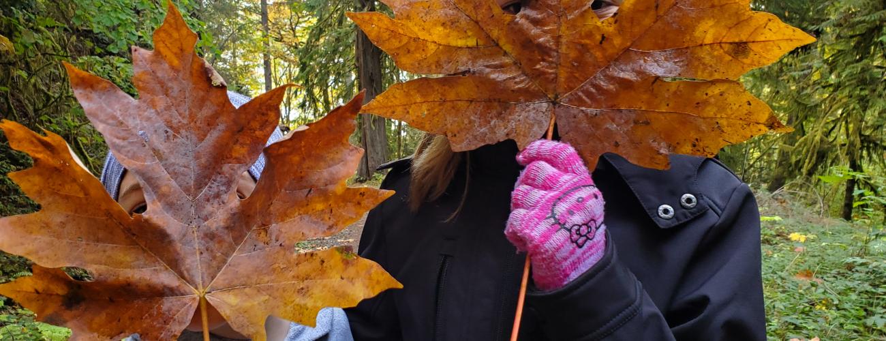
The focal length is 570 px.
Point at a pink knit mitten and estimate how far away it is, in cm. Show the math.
Location: (555, 214)
Edge pixels: (545, 140), (564, 284)
Apparent span = √((564 − 545)² + (284 − 140)²) = 145 px
True span ≈ 12.2 cm
Distance = focal length × true span / apparent span = 570 × 12.2 / 145 = 48.0 cm
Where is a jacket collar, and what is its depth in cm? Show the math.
Location: (664, 187)
Edge pixels: (601, 157), (709, 206)
Apparent span = √((709 − 601)² + (206 − 157)²) = 119 px
True span ≈ 13.4 cm
Distance = focal length × true span / apparent span = 570 × 13.4 / 119 = 64.2 cm
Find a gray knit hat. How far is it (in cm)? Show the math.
Location: (118, 169)
Edge pixels: (99, 178), (278, 128)
Apparent span = √((278 − 99)² + (178 − 128)²) = 186 px
True span ≈ 19.1 cm
Distance = focal length × true span / apparent span = 570 × 19.1 / 186 = 58.5 cm
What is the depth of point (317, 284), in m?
0.396
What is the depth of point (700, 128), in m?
0.446
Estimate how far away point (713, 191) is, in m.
0.643
